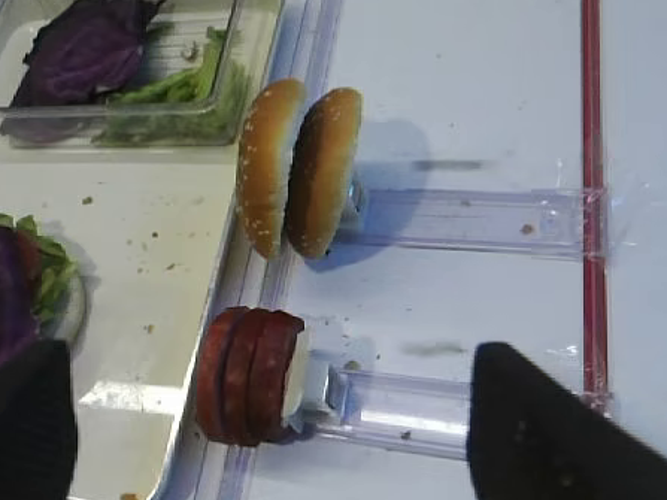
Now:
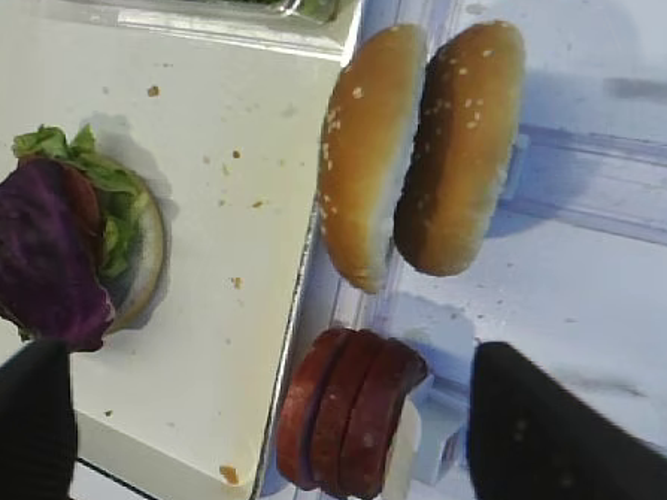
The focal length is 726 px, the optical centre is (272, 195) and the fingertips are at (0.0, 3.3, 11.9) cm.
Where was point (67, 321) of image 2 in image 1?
out of view
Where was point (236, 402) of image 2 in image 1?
[141, 432]
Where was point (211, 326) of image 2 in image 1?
[123, 368]
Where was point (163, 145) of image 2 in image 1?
[91, 237]
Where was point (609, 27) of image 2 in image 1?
[411, 134]
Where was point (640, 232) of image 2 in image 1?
[445, 244]
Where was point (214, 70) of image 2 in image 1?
[140, 182]
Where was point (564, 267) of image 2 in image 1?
[401, 275]
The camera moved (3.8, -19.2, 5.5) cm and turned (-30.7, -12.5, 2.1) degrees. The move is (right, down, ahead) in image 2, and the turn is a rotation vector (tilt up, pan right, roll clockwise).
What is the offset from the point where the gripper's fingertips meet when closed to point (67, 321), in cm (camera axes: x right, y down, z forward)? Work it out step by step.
In image 1: out of view, so can't triangulate
Depth by eye ≈ 34.8 cm
Right of the camera = (x - centre x) · depth / focal length = (67 - 272) · 34.8 / 726 = -9.8 cm
Down from the camera = (y - centre y) · depth / focal length = (321 - 195) · 34.8 / 726 = 6.0 cm
From the fingertips = (right, down, depth) - fingertips = (-9.8, 6.0, 34.8) - (0.0, 3.3, 11.9) = (-9.8, 2.7, 22.9) cm
Between the fingers? no
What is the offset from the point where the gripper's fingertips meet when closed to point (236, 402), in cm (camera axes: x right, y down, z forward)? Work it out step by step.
In image 1: (141, 432)
Lens distortion: small
Corrected for the turn = (141, 432) rotated by (30.7, 12.5, -2.1) degrees = (307, 32)
Disparity in y = 32 - 402 = -370 px
Pixels from centre = 32 - 195 = -163 px
Depth = (focal length · move down - pixels from centre · move ahead) / disparity = (726 · (-19.2) - (-163) · 5.5) / (-370) = (-13939.2 - (-896.5)) / (-370) = -13042.7 / (-370) = 35.3 cm
Right of the camera = (x - centre x) · depth / focal length = (236 - 272) · 35.3 / 726 = -1.8 cm
Down from the camera = (y - centre y) · depth / focal length = (402 - 195) · 35.3 / 726 = 10.1 cm
From the fingertips = (right, down, depth) - fingertips = (-1.8, 10.1, 35.3) - (0.0, 3.3, 11.9) = (-1.8, 6.8, 23.4) cm
Between the fingers? no
